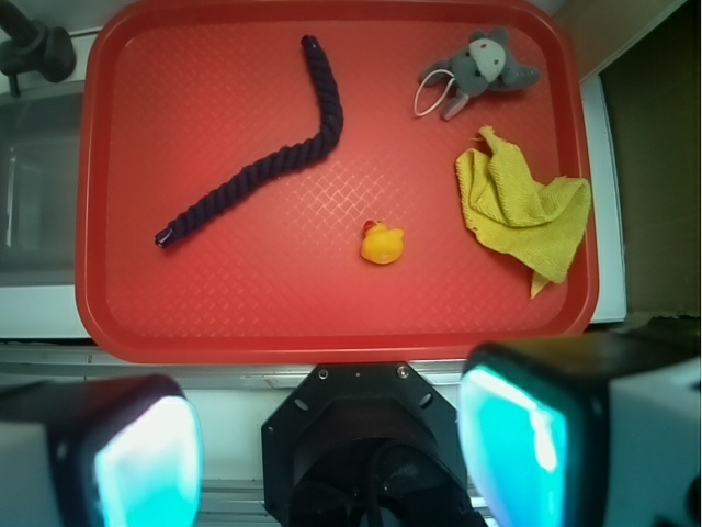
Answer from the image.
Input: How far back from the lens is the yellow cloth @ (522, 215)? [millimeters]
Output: 275 millimeters
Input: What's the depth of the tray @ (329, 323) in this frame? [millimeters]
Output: 280 millimeters
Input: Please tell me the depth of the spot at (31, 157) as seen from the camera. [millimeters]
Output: 294 millimeters
